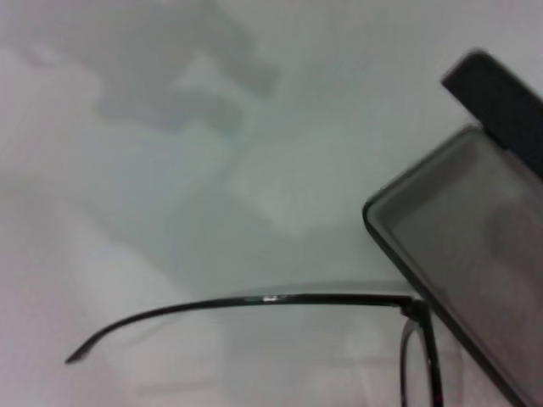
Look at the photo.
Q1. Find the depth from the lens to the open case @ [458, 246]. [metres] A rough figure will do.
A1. ~0.21 metres

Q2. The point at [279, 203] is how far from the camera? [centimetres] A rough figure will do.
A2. ~24 centimetres

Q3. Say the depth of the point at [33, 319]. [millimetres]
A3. ~249 millimetres

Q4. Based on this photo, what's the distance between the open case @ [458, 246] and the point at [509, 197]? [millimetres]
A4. ~30 millimetres

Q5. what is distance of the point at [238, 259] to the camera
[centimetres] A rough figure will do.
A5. ~24 centimetres

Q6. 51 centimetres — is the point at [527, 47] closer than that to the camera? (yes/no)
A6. yes

